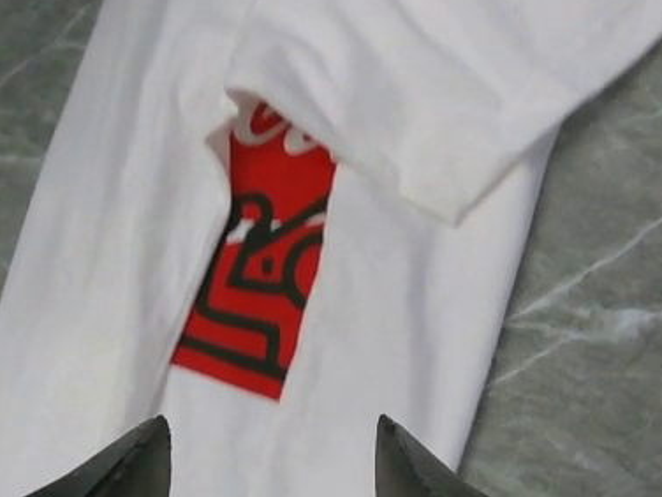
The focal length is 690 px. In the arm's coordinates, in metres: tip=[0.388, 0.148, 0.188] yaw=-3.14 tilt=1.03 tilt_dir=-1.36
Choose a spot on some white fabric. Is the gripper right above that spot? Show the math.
White fabric: pixel (433, 55)
Spot straight below the gripper: (417, 438)
Gap right in the picture ≈ 0.012 m
Gap up in the picture ≈ 0.178 m
Picture right, in the arm's axes = (cos(yaw), sin(yaw)) = (cos(-3.14), sin(-3.14)) = (-1.000, -0.002)
Picture up, in the arm's axes = (-sin(yaw), cos(yaw)) = (0.002, -1.000)
Move = gap right × picture right + gap up × picture up = 0.012 × (-1.000, -0.002) + 0.178 × (0.002, -1.000) = (-0.012, -0.178) m
New position = tip + move = (0.388, 0.148) + (-0.012, -0.178) = (0.376, -0.030) m
Distance to move = √((-0.012)² + (-0.178)²) = 0.178 m
Lined up (within 0.02 m)? 0.178 ≥ 0.02, so no
